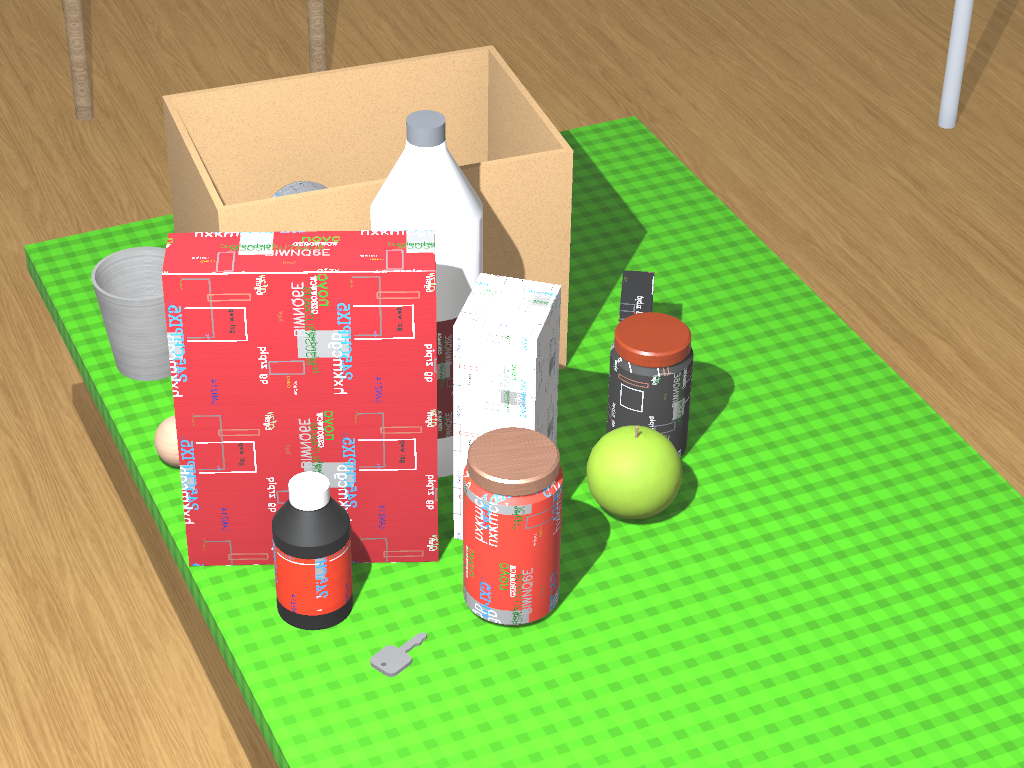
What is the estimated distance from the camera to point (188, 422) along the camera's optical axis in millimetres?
1643

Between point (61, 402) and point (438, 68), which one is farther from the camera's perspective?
point (61, 402)

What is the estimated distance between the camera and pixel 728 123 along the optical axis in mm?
3557

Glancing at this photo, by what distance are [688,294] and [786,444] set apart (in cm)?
23.9

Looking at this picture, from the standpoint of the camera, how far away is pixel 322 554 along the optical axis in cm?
162.6

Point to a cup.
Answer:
(134, 311)

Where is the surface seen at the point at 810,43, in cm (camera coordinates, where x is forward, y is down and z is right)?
(379.0, -58.5, 51.3)

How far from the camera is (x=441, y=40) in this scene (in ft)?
12.407

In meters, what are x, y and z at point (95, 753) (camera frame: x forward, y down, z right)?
(2.395, 0.401, -0.452)

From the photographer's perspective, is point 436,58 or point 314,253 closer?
point 314,253

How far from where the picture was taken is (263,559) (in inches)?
67.86

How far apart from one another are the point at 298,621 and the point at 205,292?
26.6 centimetres

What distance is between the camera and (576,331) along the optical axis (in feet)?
6.552

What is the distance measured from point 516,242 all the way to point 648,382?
17.7 centimetres

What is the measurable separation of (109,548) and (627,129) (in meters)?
0.852

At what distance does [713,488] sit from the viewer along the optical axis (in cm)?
181.4

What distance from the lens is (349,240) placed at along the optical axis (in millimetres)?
1606

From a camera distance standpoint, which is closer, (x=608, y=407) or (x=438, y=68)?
(x=608, y=407)
